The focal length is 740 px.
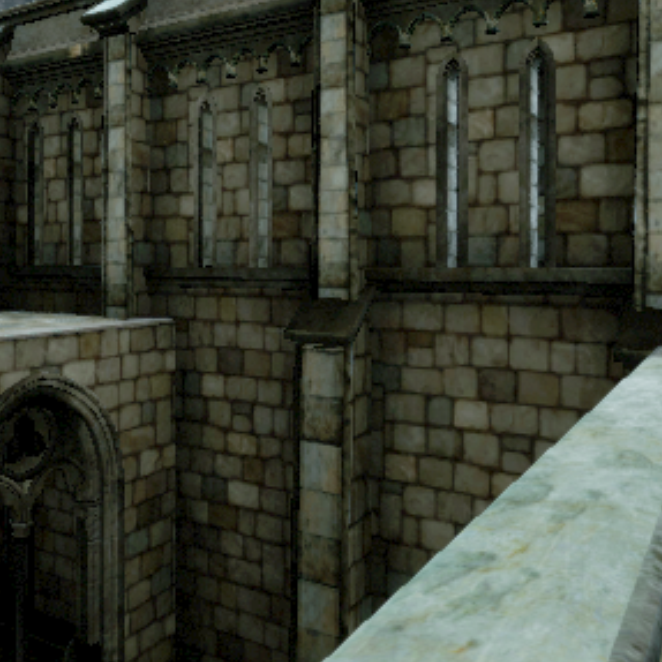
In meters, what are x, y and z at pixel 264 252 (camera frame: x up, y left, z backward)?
(1.14, 0.97, -10.33)

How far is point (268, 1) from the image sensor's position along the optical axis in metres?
9.40

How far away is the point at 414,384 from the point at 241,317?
2.67m

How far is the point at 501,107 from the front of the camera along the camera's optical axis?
8.42 m

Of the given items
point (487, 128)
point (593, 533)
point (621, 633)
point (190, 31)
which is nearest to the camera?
point (621, 633)

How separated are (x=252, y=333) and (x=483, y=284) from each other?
10.9ft

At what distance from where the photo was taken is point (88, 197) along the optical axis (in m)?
11.6

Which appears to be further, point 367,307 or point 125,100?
point 125,100

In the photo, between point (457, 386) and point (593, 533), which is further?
point (457, 386)

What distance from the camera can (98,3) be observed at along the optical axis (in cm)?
1106

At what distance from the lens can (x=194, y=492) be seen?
10.9 meters

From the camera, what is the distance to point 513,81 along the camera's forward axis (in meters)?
8.34

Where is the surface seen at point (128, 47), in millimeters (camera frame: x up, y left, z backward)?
(4249, 3037, -10450)

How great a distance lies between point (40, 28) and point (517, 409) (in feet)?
32.0

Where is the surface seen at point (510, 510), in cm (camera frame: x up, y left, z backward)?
(-54, -55, -239)

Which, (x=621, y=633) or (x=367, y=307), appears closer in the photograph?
(x=621, y=633)

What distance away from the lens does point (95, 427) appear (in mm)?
9635

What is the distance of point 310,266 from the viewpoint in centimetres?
933

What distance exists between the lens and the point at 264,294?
10.1 metres

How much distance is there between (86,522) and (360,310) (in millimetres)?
4684

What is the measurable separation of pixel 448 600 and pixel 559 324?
6.94 m

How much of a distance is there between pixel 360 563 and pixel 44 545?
617 cm

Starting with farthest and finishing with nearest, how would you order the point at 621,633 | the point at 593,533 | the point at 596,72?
the point at 596,72 → the point at 593,533 → the point at 621,633
